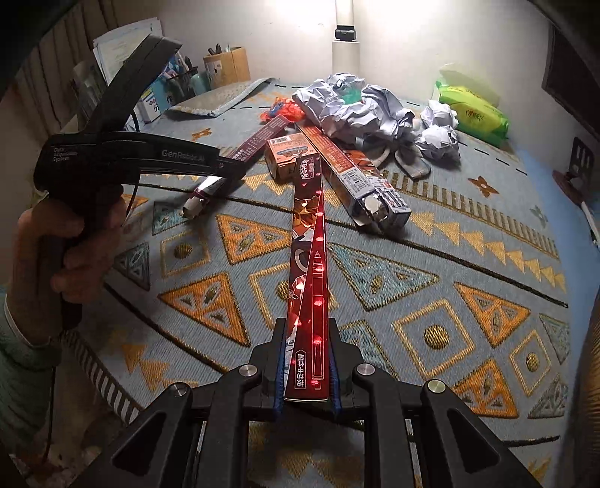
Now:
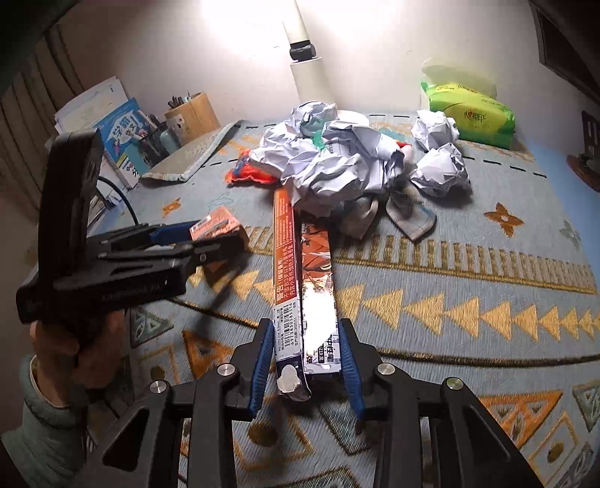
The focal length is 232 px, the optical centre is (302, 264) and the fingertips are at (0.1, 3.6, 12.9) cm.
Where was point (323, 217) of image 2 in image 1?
[351, 144]
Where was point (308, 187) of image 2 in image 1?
[346, 120]
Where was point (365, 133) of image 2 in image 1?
[392, 98]
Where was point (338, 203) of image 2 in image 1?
[362, 139]
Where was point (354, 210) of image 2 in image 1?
[372, 149]
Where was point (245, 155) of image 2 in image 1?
[282, 102]
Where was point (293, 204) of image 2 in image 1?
[330, 134]
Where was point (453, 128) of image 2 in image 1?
[454, 118]
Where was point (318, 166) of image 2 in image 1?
[350, 109]
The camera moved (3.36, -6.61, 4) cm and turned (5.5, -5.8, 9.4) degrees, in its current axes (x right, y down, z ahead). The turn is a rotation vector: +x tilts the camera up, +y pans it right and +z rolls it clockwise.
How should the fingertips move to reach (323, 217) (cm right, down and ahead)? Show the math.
In image 1: (351, 144)
Lens distortion: too large to triangulate
Depth ≈ 16.8 cm
Right of the camera = (x − centre x) × depth ÷ focal length = (323 − 302) × 16.8 ÷ 232 = 1.5 cm
Down from the camera = (y − centre y) × depth ÷ focal length = (217 − 264) × 16.8 ÷ 232 = -3.4 cm
Offset = (right, down, depth) − fingertips = (1.5, -3.4, 16.8) − (0.1, 3.6, 12.9) = (1.4, -7.0, 3.9) cm
If I closed now, would that point be between the fingertips? no
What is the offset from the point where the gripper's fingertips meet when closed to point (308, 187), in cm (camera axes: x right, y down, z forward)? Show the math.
In image 1: (346, 120)
Lens distortion: too large to triangulate
Depth ≈ 15.1 cm
Right of the camera ≈ 0.4 cm
Down from the camera ≈ -5.3 cm
Offset = (right, down, depth) − fingertips = (0.4, -5.3, 15.1) − (0.1, 3.6, 12.9) = (0.3, -8.9, 2.2) cm
If I closed now, would that point be between the fingertips? no
